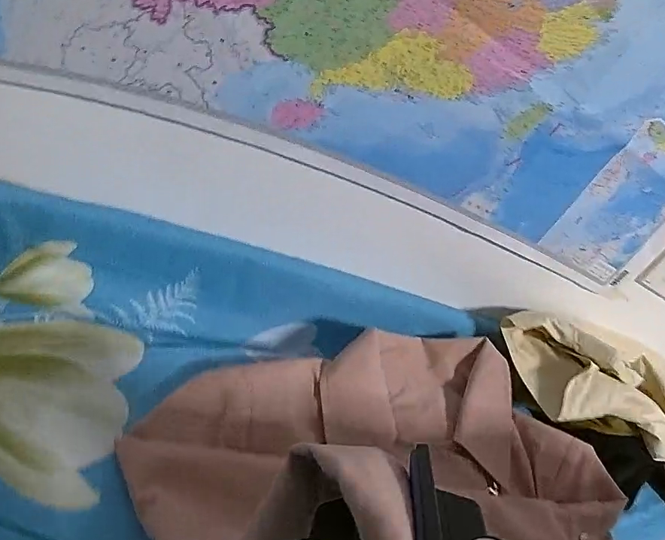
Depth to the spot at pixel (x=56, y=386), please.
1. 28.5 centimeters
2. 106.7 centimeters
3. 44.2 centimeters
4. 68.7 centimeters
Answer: 1. 28.5 centimeters
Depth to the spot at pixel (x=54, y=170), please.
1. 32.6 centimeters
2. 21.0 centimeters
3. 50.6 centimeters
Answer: 1. 32.6 centimeters
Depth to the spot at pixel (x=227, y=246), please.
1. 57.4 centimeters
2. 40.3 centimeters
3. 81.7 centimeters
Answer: 2. 40.3 centimeters
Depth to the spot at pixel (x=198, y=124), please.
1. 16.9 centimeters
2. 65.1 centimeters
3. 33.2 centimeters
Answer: 3. 33.2 centimeters
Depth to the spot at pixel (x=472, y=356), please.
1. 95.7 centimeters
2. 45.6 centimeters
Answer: 2. 45.6 centimeters
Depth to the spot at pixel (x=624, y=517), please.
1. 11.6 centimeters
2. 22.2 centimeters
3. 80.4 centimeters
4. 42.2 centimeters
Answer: 4. 42.2 centimeters
